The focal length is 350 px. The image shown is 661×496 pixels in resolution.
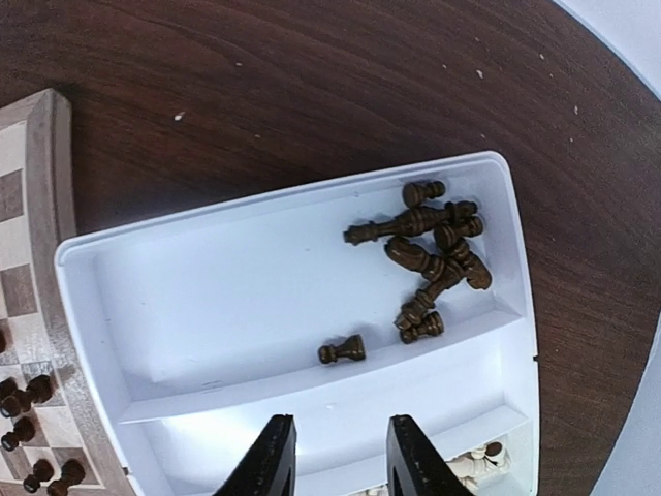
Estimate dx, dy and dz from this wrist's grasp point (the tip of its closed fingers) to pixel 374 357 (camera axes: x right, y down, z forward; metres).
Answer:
(0.022, 0.014, 0.114)

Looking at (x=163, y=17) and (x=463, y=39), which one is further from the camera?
(x=463, y=39)

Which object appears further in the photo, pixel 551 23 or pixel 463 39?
pixel 551 23

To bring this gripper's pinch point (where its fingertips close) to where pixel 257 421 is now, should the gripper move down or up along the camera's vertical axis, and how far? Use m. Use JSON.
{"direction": "down", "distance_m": 0.058}

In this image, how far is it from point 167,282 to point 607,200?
1.228 ft

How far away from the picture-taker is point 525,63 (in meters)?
0.250

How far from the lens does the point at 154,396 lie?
189 mm

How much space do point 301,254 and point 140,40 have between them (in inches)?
7.58

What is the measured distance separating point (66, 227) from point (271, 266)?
135mm

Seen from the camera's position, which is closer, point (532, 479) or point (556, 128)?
point (532, 479)

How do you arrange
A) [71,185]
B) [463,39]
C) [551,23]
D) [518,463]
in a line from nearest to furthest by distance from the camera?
1. [71,185]
2. [518,463]
3. [463,39]
4. [551,23]

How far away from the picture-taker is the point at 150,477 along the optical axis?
167 millimetres

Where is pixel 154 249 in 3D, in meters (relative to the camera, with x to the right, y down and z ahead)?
(-0.109, 0.003, 0.193)

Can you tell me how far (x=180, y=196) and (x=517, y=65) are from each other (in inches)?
11.29

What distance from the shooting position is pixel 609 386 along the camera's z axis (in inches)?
10.44

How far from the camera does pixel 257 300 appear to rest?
0.204 m

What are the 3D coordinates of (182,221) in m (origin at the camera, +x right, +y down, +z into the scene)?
(-0.077, -0.012, 0.166)

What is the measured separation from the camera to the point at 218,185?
0.204m

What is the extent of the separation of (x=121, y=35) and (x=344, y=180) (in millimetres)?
201

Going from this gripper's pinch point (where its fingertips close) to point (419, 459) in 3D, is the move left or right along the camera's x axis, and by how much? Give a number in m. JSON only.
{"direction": "right", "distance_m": 0.017}

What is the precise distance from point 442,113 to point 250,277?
173 mm

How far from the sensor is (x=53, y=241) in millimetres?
161

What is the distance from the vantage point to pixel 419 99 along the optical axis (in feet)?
0.753

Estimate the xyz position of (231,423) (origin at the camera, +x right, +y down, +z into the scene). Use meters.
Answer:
(-0.066, 0.114, 0.198)

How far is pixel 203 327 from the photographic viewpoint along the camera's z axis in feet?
0.648

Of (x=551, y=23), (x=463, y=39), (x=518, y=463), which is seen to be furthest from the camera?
(x=551, y=23)

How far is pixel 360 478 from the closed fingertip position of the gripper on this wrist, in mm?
144
